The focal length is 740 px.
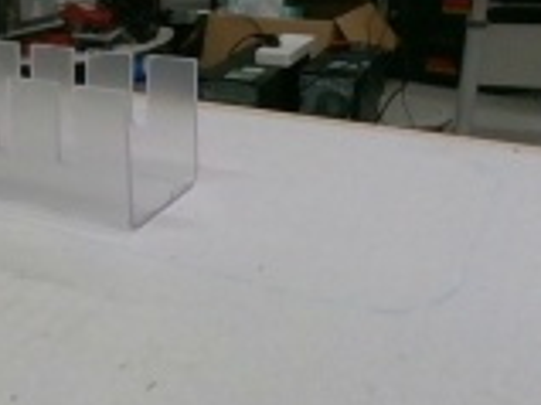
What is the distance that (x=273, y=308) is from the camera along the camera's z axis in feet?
0.926

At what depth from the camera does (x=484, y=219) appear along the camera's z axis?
0.358 m

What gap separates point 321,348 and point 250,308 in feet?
0.115

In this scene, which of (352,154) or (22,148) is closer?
(22,148)

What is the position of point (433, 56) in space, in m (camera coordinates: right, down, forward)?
(0.603, -0.555, 2.963)

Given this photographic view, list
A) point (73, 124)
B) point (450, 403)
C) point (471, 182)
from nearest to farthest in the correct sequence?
point (450, 403) → point (73, 124) → point (471, 182)

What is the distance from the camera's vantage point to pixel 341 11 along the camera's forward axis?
111.38 inches

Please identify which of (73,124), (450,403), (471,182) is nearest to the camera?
(450,403)

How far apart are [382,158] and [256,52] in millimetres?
1492

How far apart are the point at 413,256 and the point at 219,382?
11.9 centimetres

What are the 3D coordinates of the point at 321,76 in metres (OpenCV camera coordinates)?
(0.114, -0.301, 1.829)

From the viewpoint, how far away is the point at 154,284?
294 mm

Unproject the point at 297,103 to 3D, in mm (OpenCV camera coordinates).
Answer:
(58, -240, 1851)

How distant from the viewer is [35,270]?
11.89 inches

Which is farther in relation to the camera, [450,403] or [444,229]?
[444,229]

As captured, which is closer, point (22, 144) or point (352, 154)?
point (22, 144)

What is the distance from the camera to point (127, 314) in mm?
274

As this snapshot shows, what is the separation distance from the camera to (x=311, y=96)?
72.48 inches

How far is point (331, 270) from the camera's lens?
0.311m

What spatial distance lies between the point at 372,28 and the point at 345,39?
141 millimetres

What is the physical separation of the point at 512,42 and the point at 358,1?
1.168 m

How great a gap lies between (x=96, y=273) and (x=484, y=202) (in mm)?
192

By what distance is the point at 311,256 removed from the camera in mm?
321
